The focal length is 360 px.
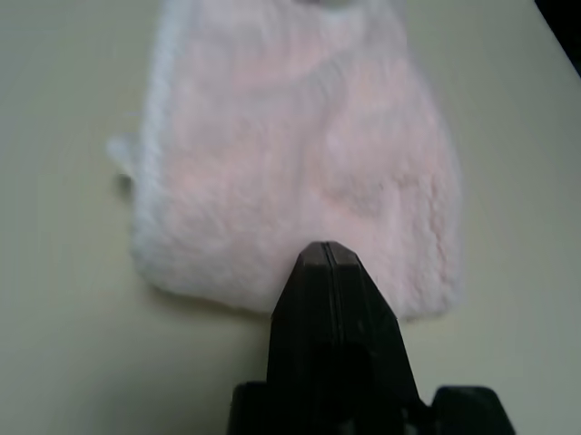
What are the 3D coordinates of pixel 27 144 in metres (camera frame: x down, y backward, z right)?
(-0.043, -0.195, -0.146)

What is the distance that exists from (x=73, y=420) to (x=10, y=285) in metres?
0.067

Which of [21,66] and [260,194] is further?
[21,66]

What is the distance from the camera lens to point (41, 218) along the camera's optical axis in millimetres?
170

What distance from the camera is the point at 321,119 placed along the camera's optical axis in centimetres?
19.0

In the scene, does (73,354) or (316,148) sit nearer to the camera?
(73,354)

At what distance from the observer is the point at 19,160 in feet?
0.620

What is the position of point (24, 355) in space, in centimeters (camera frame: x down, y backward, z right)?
(5.2, -13.7, -10.3)

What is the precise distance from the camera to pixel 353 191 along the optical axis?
177 mm

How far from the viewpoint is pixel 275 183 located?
0.170 meters

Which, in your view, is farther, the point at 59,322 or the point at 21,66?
the point at 21,66

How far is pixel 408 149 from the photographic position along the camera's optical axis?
0.182 m

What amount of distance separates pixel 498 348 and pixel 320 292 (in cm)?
8.2

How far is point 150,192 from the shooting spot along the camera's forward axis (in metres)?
0.165

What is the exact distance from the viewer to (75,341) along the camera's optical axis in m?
0.140

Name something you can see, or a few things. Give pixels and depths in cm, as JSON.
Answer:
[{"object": "pink towel", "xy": [300, 154], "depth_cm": 17.9}]

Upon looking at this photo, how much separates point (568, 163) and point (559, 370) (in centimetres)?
11.7

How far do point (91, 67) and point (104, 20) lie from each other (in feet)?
0.188
